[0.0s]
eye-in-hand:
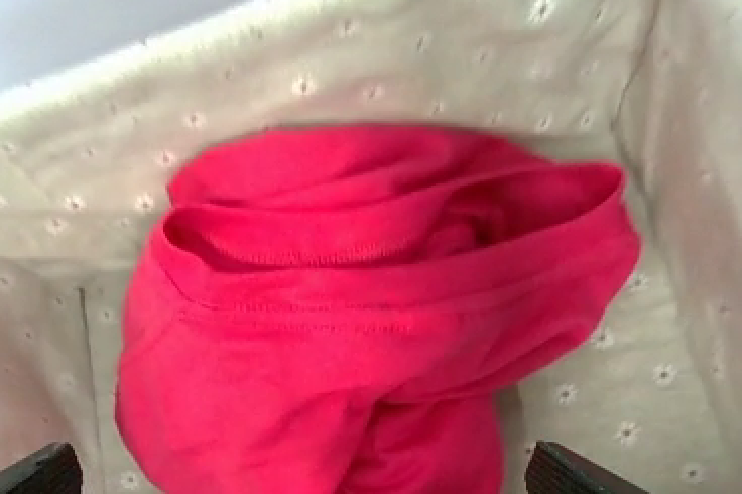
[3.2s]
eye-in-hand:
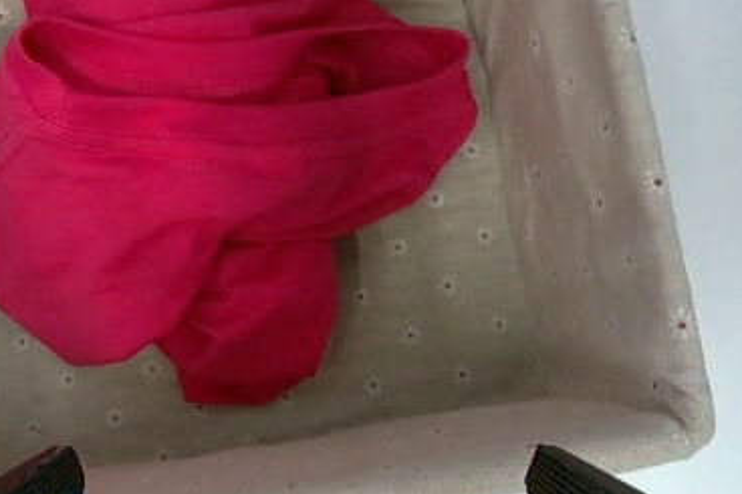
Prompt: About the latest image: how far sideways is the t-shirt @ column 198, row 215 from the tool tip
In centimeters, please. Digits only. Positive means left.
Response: +4.5

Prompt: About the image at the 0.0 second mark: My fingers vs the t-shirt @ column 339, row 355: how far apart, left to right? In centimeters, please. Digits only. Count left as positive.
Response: -1.6

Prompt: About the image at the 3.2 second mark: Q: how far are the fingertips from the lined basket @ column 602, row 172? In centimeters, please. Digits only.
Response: 19.6

